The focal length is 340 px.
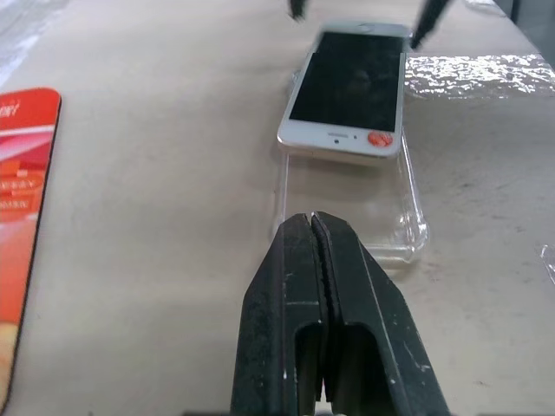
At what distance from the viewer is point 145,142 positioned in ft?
0.595

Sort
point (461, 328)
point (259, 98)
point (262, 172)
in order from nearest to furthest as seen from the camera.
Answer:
point (461, 328) < point (262, 172) < point (259, 98)

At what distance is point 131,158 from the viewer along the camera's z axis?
0.174m

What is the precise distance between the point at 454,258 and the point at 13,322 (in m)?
0.167

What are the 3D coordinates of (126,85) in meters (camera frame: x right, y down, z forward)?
(-0.096, -0.078, 0.213)

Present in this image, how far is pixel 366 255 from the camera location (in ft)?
0.235

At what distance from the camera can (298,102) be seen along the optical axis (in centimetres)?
17.4

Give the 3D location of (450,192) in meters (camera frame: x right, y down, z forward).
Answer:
(0.076, -0.007, 0.152)

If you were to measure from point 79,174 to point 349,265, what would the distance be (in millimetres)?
153

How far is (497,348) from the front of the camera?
0.110 m

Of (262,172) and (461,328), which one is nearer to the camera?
(461,328)

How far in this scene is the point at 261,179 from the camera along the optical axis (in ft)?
0.529

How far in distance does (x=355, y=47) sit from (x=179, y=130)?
114 millimetres

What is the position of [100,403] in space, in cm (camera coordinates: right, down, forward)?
(-5.7, 6.2, 10.7)

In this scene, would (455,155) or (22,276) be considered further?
(455,155)

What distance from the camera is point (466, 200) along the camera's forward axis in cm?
14.9

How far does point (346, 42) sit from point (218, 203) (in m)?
0.129

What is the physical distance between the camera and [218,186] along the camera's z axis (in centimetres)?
16.0

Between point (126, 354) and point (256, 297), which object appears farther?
point (126, 354)

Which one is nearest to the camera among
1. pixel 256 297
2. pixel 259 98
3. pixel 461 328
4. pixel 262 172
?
pixel 256 297

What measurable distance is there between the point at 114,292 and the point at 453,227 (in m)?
0.137

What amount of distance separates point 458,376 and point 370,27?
19.8cm

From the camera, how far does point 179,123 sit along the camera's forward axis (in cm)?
19.0
